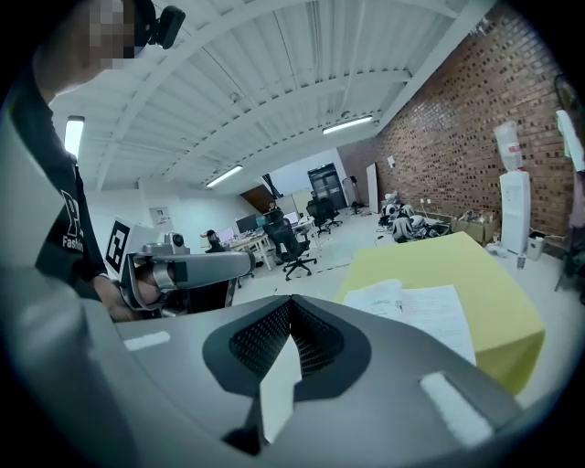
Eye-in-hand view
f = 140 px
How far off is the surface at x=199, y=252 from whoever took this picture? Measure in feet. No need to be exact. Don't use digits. ten feet
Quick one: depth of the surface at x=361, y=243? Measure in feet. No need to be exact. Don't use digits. nine feet
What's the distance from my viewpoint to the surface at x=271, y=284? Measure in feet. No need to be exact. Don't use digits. seven feet
